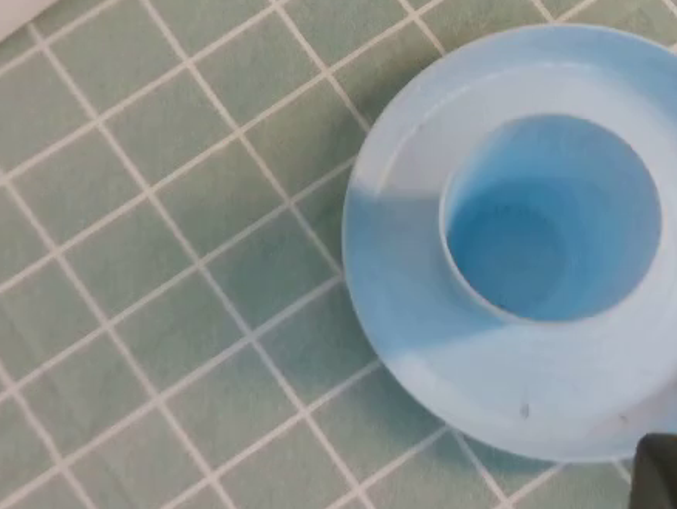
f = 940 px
the cup located at 551,218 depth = 420 mm.
the plate located at 410,273 z-depth = 418 mm.
depth at the surface at 217,339 = 423 mm.
lens-to-surface at 510,70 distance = 437 mm.
depth reading for the surface at 442,430 = 413 mm.
